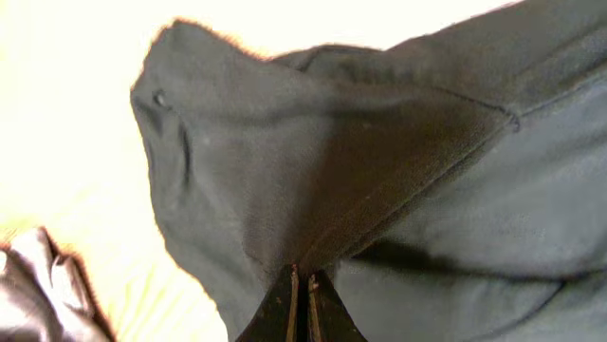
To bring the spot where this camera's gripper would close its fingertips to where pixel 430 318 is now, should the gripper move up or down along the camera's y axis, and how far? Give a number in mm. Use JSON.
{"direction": "down", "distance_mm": 59}

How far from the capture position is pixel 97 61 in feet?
0.733

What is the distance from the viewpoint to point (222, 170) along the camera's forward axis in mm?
213

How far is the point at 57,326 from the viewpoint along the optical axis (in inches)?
10.09

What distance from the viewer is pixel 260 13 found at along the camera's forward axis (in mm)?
185

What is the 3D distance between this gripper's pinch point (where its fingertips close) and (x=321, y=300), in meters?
0.027

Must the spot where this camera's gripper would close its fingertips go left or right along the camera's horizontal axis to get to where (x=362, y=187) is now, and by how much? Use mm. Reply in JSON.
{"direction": "right", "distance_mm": 37}

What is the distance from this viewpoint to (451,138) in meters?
0.174

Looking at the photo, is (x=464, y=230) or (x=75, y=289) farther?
(x=75, y=289)

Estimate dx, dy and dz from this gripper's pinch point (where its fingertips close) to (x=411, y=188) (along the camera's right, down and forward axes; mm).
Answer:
(64, -24, 87)

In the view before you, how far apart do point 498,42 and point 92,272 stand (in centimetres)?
35.5

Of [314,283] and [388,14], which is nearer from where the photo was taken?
[314,283]

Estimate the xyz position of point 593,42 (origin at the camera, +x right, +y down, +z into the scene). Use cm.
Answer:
(14.1, -6.4, 15.0)

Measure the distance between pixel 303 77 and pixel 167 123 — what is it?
107mm

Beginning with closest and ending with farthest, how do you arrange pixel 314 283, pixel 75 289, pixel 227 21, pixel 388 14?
pixel 314 283 < pixel 388 14 < pixel 227 21 < pixel 75 289

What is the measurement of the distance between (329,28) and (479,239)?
0.153 metres

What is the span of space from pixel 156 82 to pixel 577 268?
0.287 m

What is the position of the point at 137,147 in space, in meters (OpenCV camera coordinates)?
(-0.126, -0.018, 0.231)

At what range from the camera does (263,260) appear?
0.216 m

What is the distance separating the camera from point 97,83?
22.8 cm

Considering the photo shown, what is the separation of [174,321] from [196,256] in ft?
0.256

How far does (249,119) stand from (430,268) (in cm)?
14.9

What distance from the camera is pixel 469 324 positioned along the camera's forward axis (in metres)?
0.186

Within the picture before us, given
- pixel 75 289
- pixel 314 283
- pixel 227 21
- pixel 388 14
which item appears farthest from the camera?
pixel 75 289

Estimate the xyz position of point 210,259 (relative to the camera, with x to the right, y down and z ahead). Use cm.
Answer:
(-7.1, 6.6, 23.1)

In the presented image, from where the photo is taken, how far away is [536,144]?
16.6cm

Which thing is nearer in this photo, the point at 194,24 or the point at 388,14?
the point at 388,14
